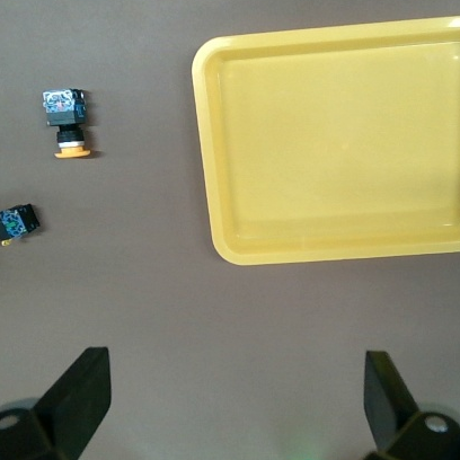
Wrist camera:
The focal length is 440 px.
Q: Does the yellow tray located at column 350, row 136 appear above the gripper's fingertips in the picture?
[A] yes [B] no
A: [A]
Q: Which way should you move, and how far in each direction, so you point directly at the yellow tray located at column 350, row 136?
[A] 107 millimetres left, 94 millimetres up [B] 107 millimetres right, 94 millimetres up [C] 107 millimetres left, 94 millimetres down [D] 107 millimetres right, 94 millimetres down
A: [B]
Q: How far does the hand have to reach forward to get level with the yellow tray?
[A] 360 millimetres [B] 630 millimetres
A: [A]
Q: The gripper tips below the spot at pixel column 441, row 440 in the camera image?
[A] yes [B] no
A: [B]
